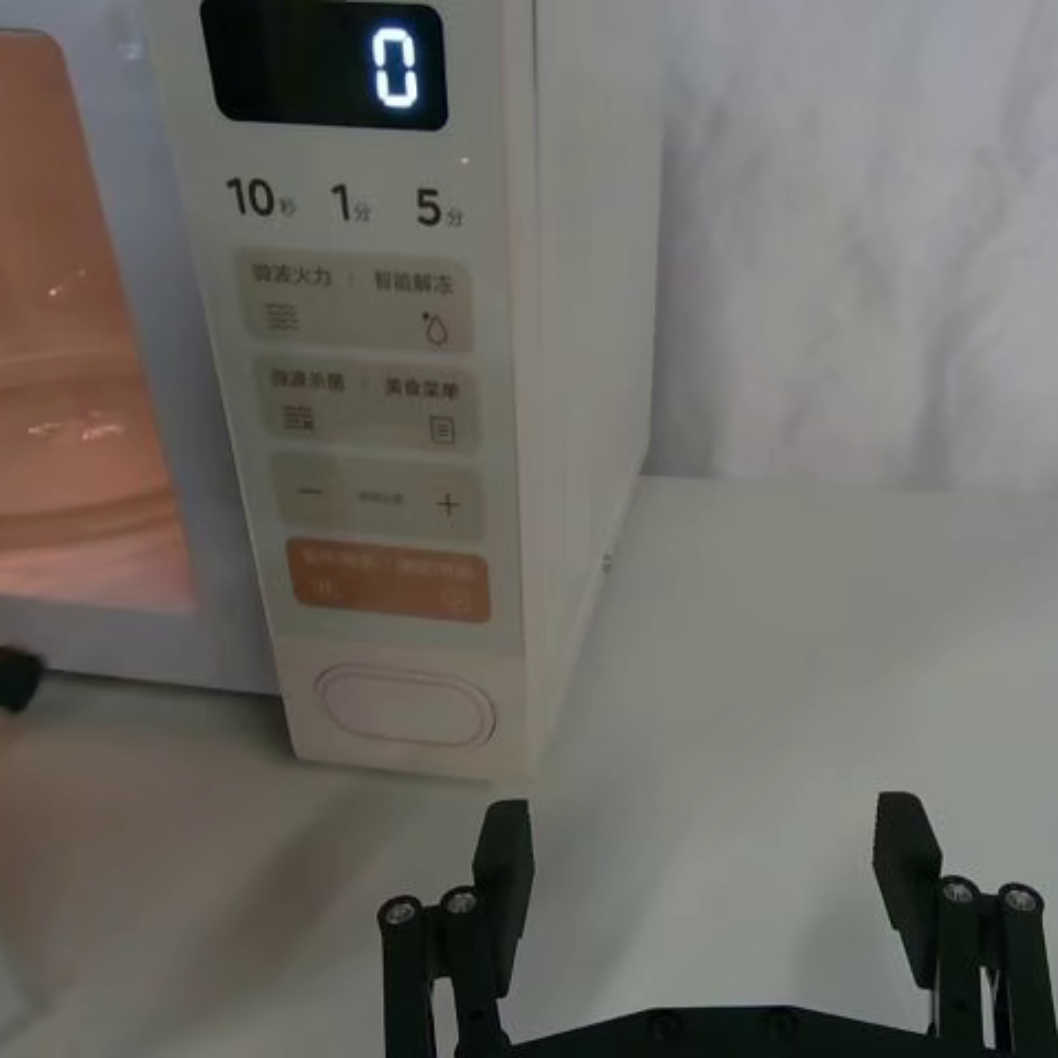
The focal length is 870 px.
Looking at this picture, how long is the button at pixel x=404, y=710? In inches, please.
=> 2.2
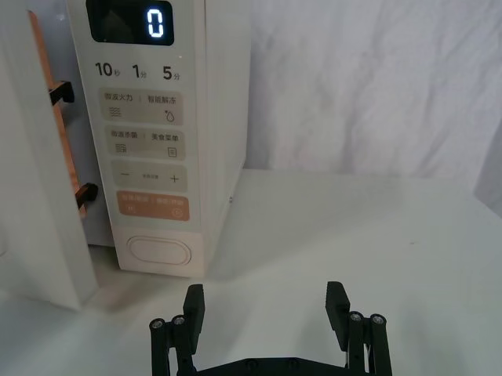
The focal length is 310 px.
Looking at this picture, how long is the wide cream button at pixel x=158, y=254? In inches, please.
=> 2.2
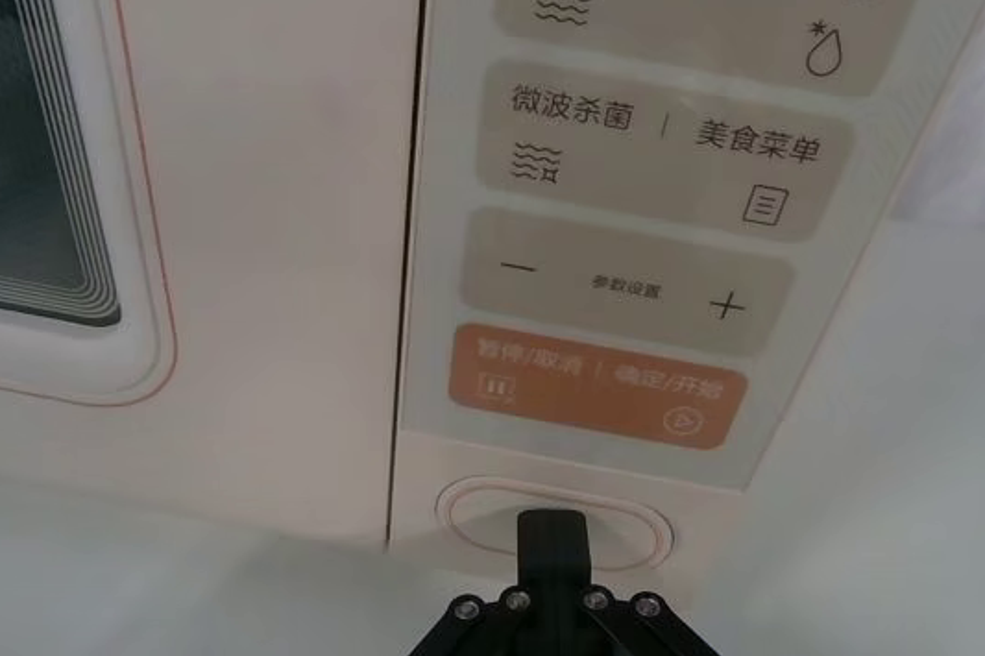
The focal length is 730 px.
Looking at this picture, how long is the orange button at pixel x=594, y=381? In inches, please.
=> 2.3
